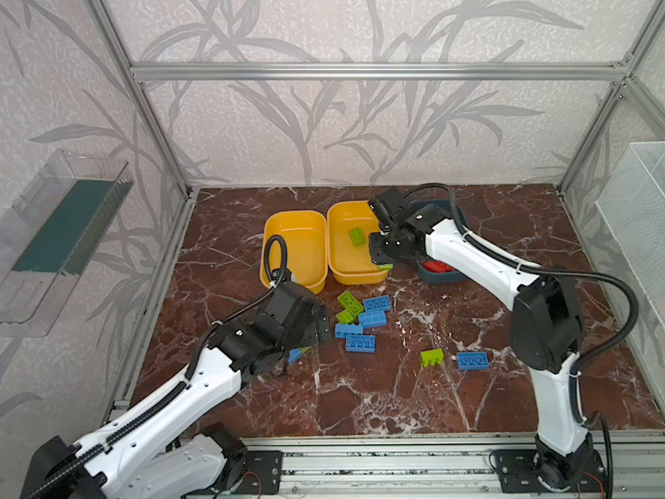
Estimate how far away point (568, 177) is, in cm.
121.7
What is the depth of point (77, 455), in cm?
41.0
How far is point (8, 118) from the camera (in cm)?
65.5
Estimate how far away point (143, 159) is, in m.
1.065
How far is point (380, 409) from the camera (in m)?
0.824
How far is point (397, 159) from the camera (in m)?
1.201
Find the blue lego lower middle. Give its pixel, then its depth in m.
(353, 344), 0.902 m
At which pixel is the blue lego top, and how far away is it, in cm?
(378, 303), 95.9 cm
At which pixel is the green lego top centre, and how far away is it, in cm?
(352, 307), 95.3 cm
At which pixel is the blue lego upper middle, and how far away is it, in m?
(370, 318), 0.938 m
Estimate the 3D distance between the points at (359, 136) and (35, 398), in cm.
90.9
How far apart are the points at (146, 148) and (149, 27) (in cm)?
31.7
